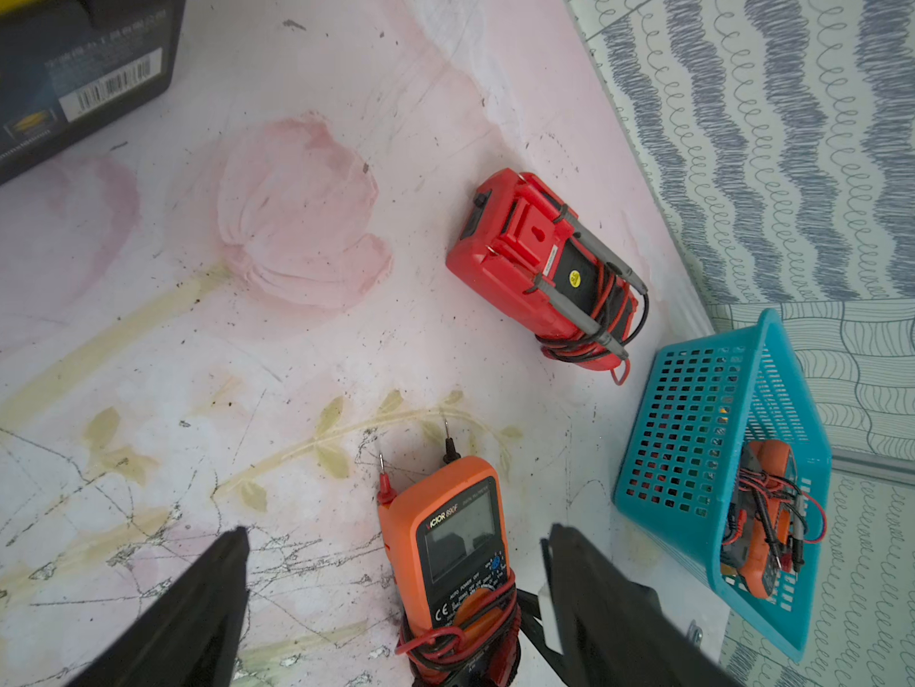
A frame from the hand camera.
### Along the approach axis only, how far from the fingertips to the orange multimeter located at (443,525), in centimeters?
9.5

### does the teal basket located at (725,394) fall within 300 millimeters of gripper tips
No.

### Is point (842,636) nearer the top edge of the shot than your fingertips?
No.

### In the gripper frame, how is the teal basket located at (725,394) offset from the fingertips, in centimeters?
right 32.1, down 13.4, forward 25.1

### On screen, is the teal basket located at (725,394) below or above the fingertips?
Above.

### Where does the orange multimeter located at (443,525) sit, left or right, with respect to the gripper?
right

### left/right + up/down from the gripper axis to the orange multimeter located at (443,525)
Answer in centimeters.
right 2.6, down 11.2

